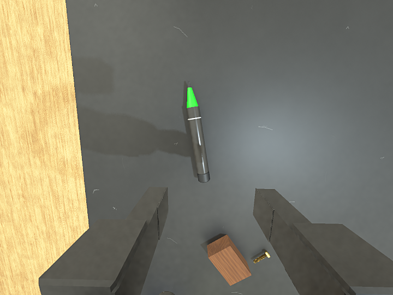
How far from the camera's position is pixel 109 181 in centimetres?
20.4

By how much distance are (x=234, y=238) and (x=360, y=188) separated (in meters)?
0.204

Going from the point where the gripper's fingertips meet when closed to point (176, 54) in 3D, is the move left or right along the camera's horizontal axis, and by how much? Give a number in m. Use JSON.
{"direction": "left", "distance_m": 0.035}

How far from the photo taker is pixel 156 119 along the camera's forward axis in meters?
0.186

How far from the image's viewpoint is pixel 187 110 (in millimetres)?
170

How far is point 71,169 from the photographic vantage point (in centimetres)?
95.5

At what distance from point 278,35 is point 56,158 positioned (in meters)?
1.309

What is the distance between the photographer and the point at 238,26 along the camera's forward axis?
16.4cm

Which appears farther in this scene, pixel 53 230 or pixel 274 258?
pixel 53 230

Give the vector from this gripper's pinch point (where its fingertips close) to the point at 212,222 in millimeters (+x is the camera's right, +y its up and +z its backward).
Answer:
(14, -77, -116)

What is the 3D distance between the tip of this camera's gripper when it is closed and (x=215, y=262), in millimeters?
172

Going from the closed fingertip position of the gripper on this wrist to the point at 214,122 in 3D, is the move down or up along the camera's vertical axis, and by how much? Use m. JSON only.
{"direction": "up", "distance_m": 0.073}

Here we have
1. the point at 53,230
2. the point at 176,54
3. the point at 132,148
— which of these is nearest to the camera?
the point at 176,54

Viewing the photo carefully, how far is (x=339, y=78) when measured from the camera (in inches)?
6.96

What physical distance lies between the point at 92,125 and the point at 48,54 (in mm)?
1073

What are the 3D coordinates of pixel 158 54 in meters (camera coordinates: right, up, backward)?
(-0.047, 0.113, -0.169)

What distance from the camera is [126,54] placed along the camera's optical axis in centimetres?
16.9

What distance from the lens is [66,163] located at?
94.6 cm

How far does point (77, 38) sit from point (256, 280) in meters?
0.442

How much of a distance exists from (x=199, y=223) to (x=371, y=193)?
26.4 cm

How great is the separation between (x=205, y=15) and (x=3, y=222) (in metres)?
1.832

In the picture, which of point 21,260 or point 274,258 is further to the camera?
point 21,260

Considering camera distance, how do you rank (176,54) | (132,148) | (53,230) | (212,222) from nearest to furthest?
(176,54), (132,148), (212,222), (53,230)

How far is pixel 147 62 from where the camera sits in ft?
0.562

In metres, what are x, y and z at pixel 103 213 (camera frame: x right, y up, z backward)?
(-0.142, -0.101, -0.214)

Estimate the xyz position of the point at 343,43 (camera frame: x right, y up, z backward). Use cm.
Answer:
(17.7, 12.5, -16.9)
